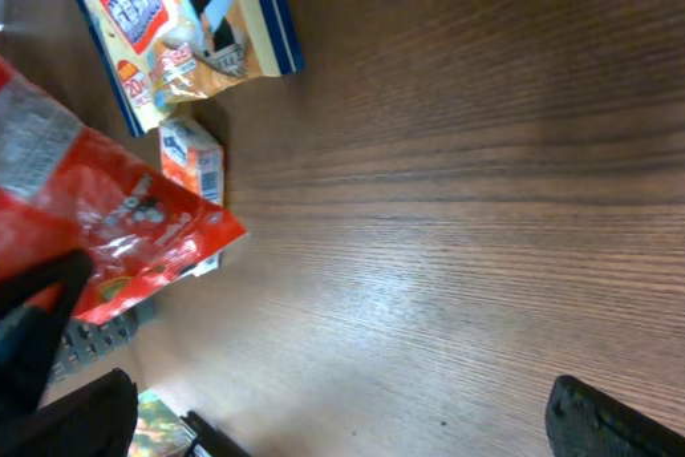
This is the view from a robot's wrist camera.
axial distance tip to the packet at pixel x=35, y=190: 107 mm
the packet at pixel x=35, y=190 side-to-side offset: left: 135 mm
